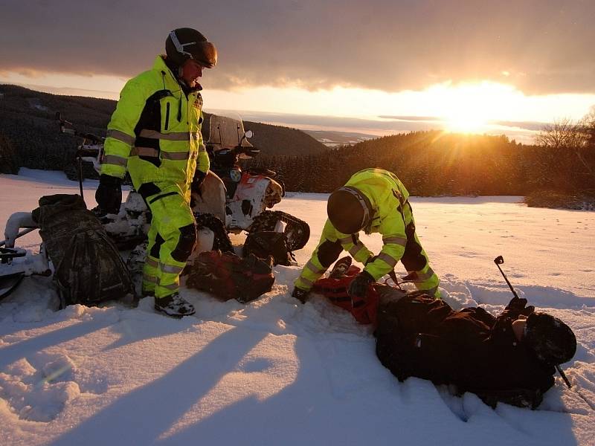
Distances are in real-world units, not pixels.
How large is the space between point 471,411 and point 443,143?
2891 centimetres

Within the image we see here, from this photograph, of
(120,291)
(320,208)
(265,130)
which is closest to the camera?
(120,291)

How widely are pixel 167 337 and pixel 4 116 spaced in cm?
5257

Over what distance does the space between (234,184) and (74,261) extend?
245 cm

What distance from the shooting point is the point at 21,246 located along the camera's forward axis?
15.3 feet

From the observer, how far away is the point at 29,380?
1.93 m

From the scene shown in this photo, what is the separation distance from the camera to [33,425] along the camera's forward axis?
5.36 feet

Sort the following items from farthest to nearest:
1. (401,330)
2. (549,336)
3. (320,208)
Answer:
1. (320,208)
2. (401,330)
3. (549,336)

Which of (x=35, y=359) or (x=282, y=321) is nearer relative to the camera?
(x=35, y=359)

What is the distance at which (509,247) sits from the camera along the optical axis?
583 centimetres

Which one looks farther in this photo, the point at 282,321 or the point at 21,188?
the point at 21,188

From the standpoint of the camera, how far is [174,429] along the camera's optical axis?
167cm

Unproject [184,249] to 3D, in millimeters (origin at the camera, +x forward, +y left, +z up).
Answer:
(2984, 857, -201)

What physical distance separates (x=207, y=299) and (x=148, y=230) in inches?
44.6

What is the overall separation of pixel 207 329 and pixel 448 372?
1495 millimetres

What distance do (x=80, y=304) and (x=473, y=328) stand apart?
8.57 ft

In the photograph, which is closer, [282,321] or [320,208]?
[282,321]

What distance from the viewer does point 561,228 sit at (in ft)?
24.8

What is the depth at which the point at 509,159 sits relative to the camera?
24609 mm

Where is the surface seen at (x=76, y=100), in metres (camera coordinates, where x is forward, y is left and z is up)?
(63.75, 35.83, 19.88)

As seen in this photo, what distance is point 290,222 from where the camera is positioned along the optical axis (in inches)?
205

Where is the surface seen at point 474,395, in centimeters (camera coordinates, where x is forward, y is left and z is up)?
(211, -95, -92)

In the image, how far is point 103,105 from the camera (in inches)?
2506
